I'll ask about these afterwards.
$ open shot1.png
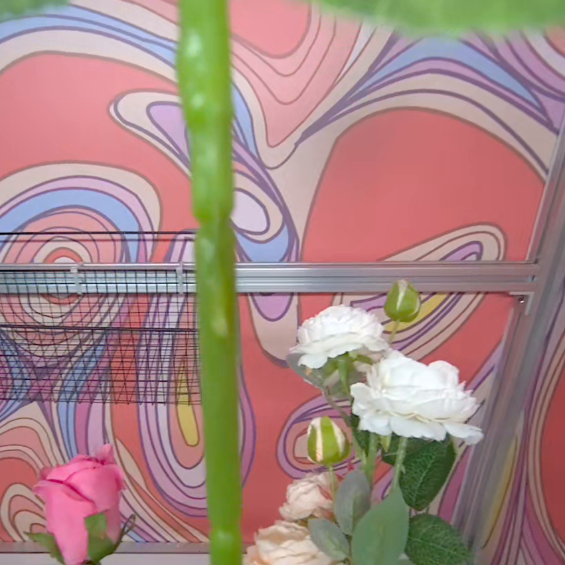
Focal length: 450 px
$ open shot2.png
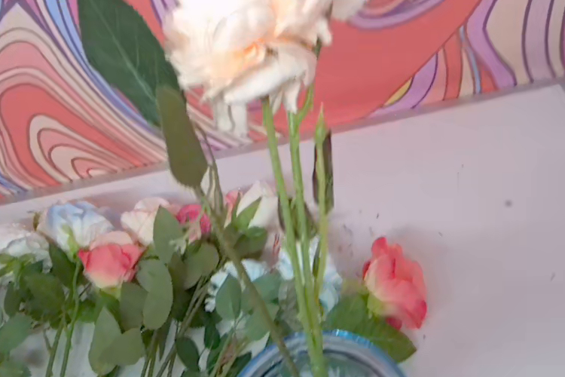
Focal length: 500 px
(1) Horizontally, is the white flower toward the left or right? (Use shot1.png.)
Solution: Right
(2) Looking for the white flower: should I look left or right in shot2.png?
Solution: Left
